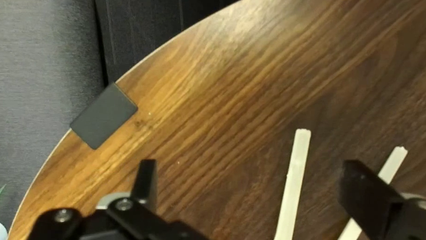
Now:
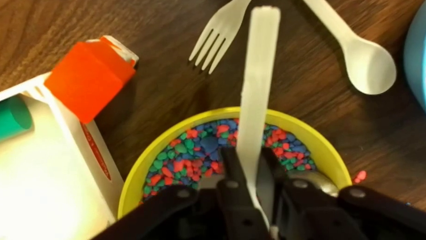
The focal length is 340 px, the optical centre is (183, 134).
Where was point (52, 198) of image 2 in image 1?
out of view
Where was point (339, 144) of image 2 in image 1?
out of view
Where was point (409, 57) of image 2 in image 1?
out of view
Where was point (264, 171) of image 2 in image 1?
on the gripper
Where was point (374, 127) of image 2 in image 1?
out of view
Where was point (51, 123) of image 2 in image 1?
out of view
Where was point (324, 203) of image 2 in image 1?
on the gripper
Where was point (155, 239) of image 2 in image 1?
on the gripper
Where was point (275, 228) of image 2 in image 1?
on the gripper
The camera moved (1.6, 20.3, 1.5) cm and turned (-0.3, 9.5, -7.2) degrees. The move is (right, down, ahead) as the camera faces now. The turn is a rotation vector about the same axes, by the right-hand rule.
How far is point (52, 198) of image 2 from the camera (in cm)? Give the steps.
In image 1: out of view, so can't triangulate
Depth by eye ≈ 30.9 cm
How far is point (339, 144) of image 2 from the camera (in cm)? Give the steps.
In image 1: out of view, so can't triangulate
Depth by eye ≈ 30.7 cm
